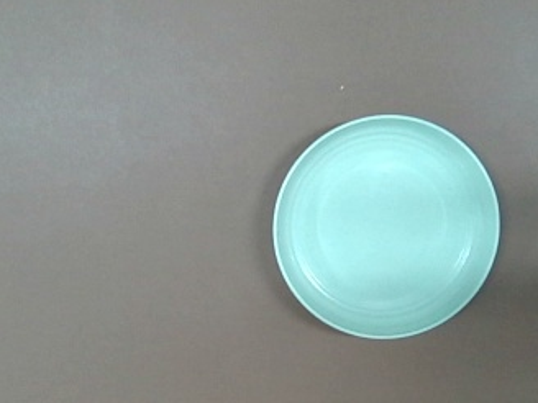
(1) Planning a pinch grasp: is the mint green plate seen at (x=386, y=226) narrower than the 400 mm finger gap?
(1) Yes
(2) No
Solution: 1
